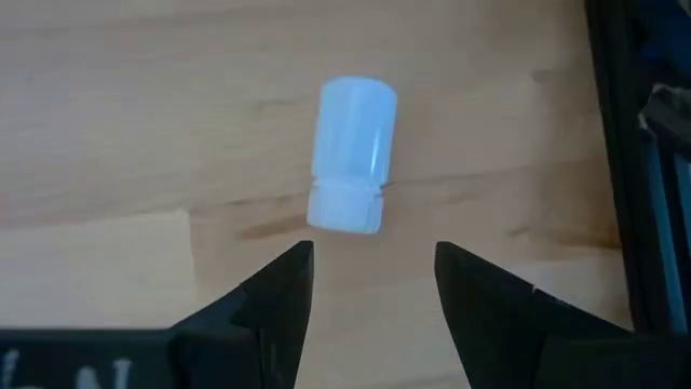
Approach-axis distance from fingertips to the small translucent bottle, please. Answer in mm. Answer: 49
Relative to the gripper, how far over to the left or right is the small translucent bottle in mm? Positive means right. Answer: -7
